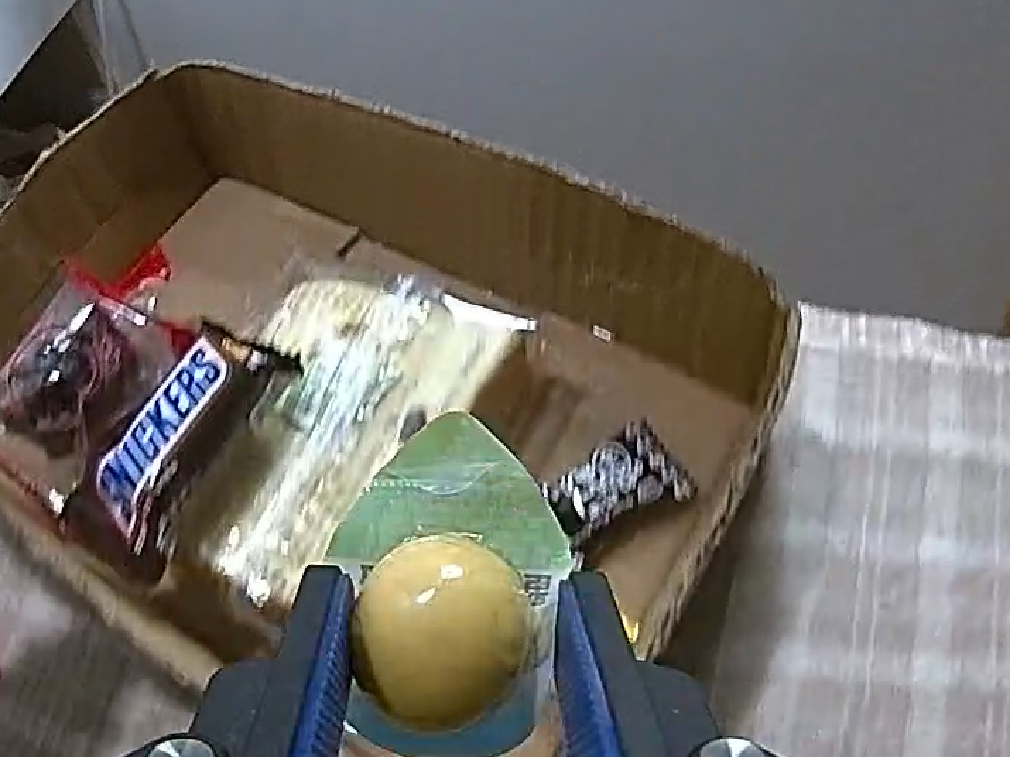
Tell me the distance from the camera to the yellow ball sweet.
A. 6.3 centimeters
B. 11.1 centimeters
C. 2.0 centimeters
D. 3.6 centimeters
B
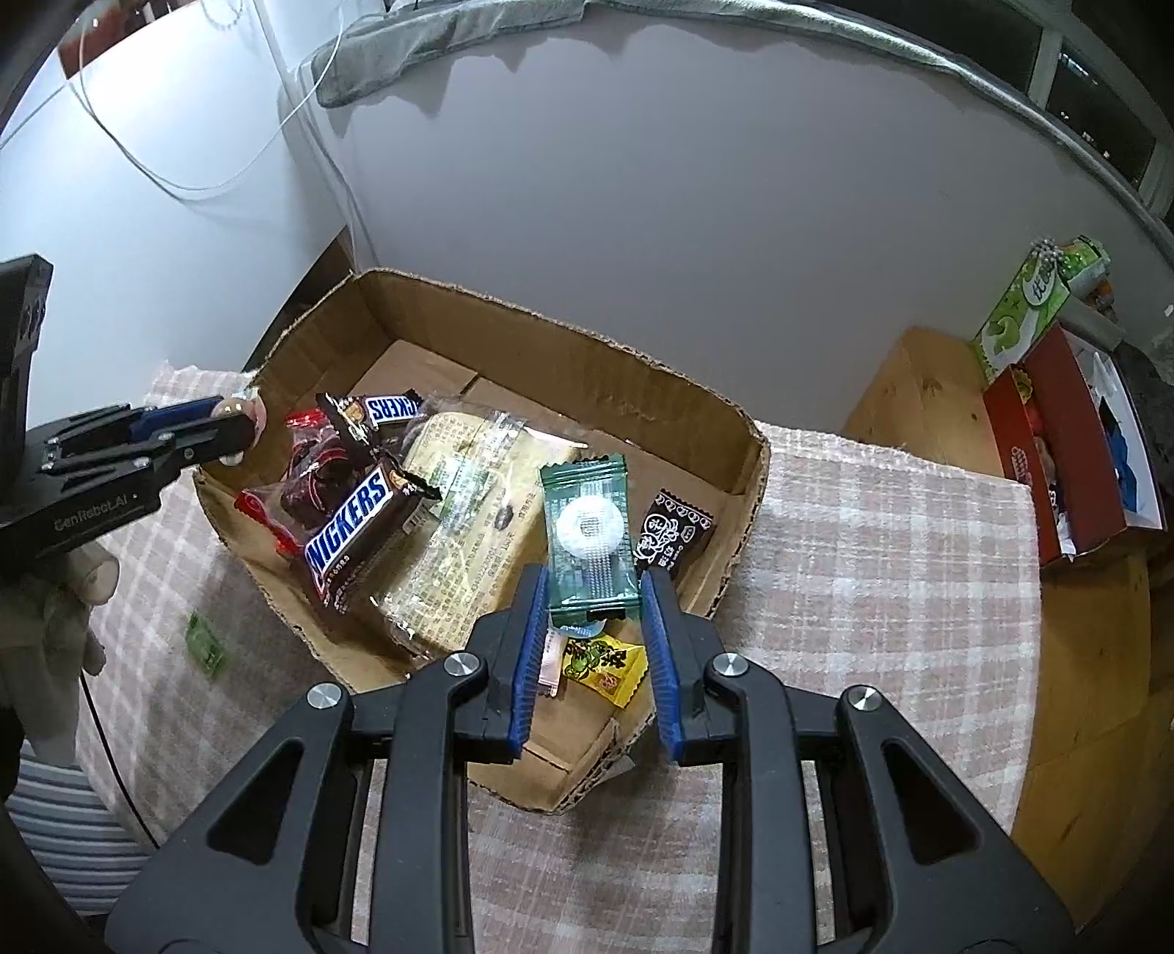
Tell me the distance from the camera to the cardboard box located at (389, 332).
A. 19.2 centimeters
B. 27.9 centimeters
B
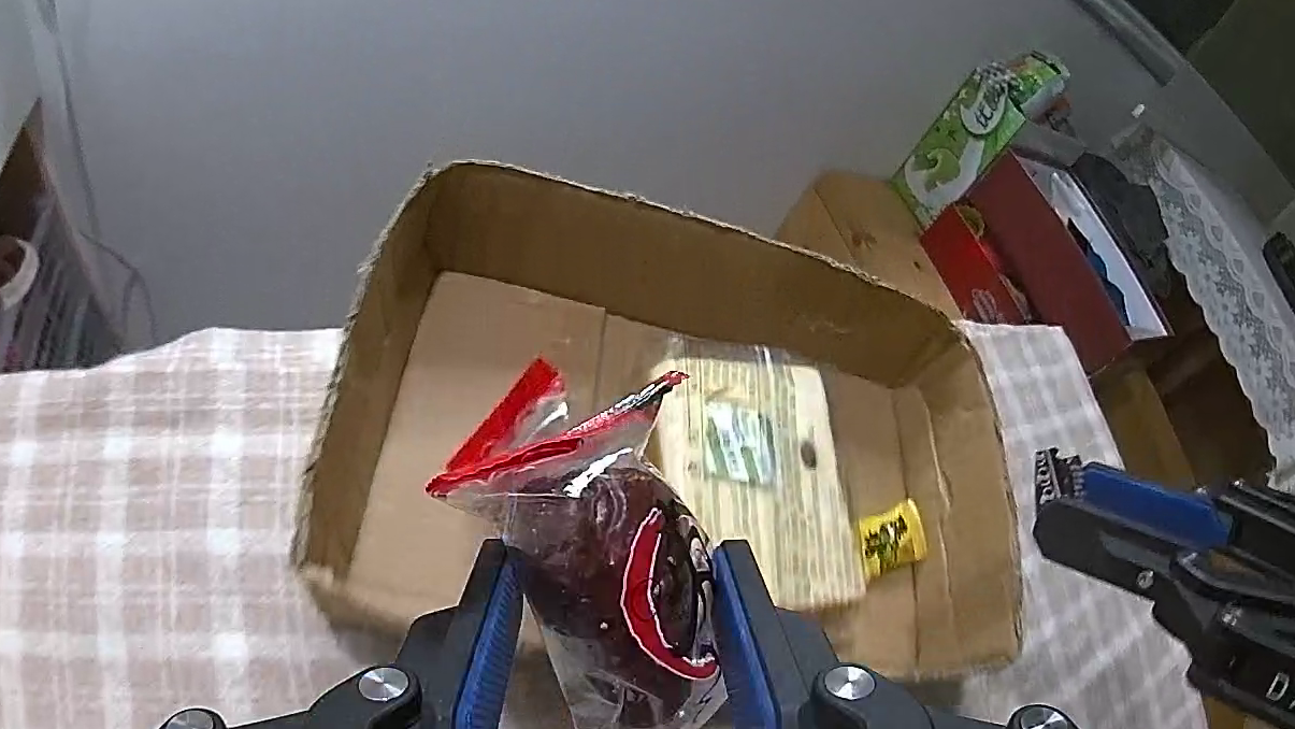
Tell me the distance from the camera to the cardboard box located at (494, 267).
A. 59.3 centimeters
B. 28.4 centimeters
C. 13.6 centimeters
B
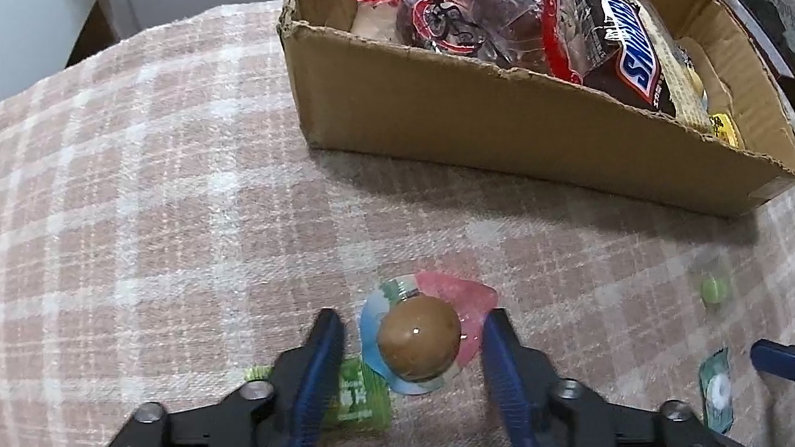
Tell me the distance from the camera to the green packet located at (360, 406).
A. 24.6 centimeters
B. 11.4 centimeters
B
